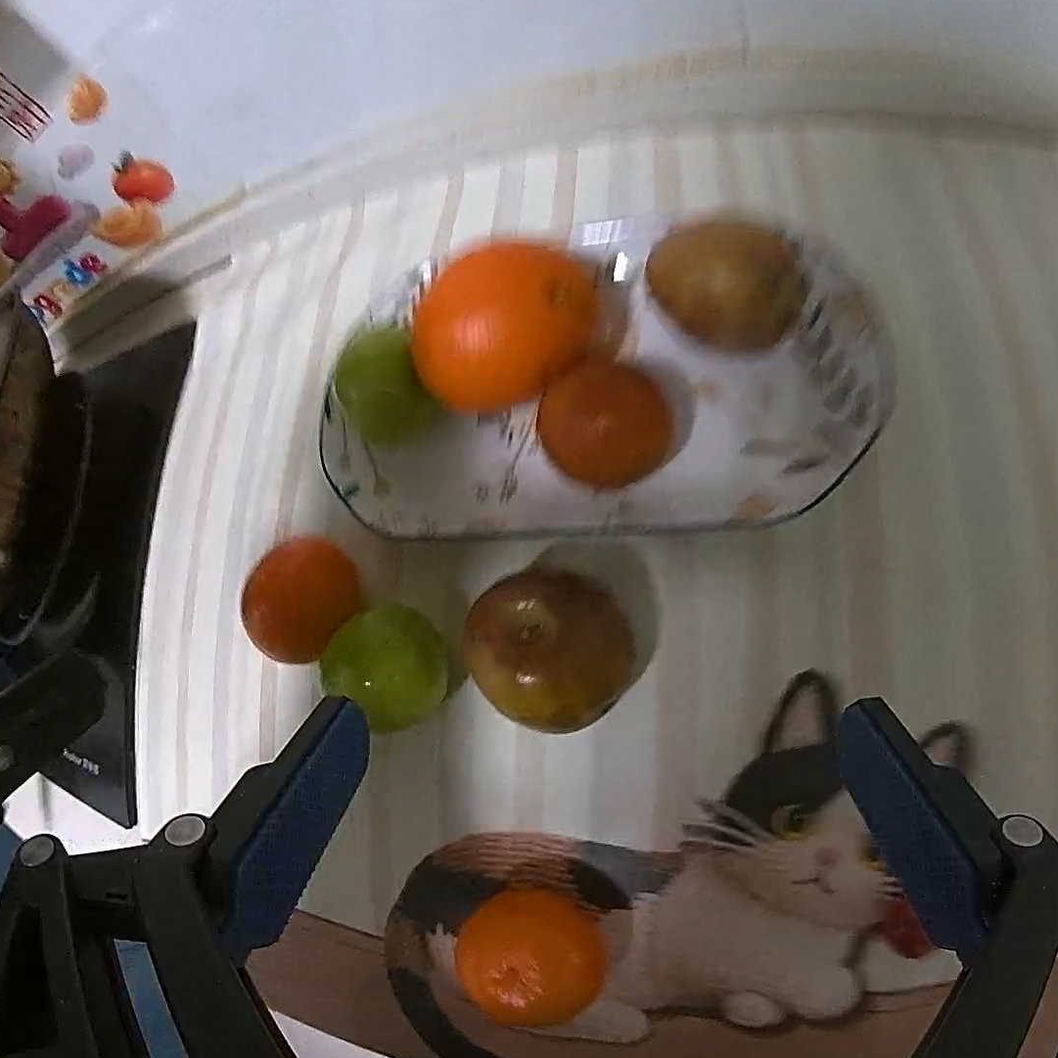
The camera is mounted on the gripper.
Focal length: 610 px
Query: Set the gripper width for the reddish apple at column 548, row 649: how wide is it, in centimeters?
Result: 6.3 centimeters
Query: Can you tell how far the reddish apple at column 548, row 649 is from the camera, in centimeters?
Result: 21.1 centimeters
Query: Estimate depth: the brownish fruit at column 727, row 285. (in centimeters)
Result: 21.9 centimeters
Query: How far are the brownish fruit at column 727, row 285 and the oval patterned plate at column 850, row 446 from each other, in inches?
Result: 3.2 inches
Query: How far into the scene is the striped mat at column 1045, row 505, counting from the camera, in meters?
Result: 0.225 meters
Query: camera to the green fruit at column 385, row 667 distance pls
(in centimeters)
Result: 23.3 centimeters
